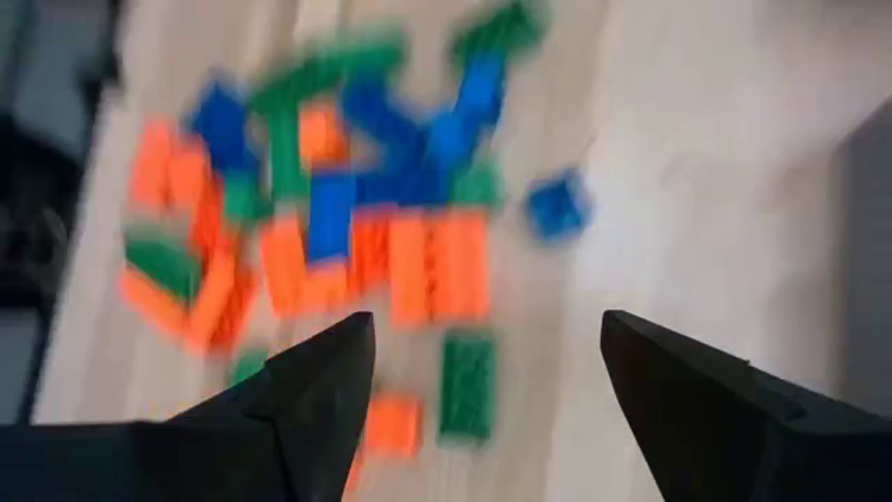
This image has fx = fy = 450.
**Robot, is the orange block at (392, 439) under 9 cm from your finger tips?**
no

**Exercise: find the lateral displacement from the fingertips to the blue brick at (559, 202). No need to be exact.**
Best guess: 6 cm right.

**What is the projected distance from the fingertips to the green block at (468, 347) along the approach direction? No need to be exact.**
Still 13 cm.

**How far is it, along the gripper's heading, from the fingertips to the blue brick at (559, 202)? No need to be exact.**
Still 17 cm.

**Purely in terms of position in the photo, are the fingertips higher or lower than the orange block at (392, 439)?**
The fingertips are higher in the photo.

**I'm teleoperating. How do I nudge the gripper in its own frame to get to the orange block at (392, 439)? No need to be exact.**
It's 4 cm left, 15 cm down and 12 cm forward.

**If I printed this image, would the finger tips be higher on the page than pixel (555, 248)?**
No.

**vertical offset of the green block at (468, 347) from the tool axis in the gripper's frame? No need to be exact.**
For the arm to point straight at the green block at (468, 347), its up/down shift in the gripper frame is 9 cm down.

